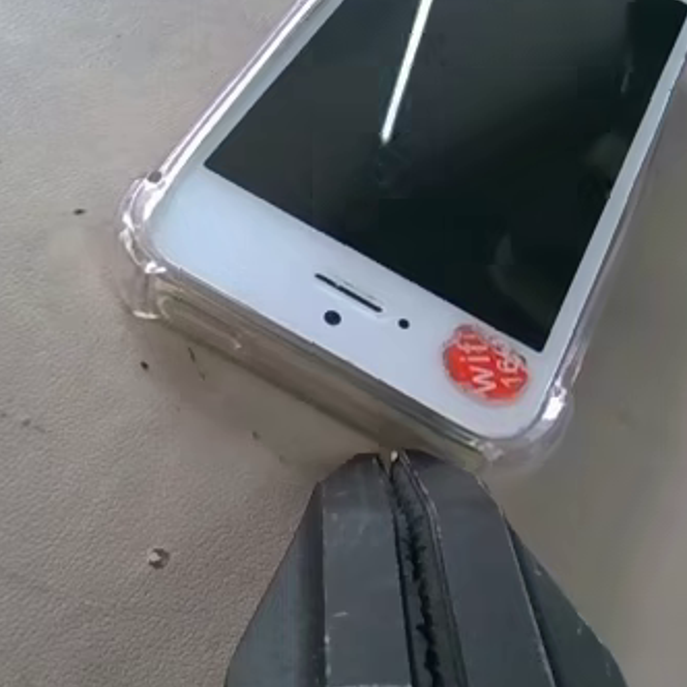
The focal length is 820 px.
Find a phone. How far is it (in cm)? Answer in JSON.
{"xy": [387, 222], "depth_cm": 10.9}
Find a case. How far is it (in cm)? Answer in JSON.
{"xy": [158, 290], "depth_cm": 10.1}
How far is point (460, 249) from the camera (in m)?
0.11
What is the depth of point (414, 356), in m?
0.10
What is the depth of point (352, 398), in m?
0.10
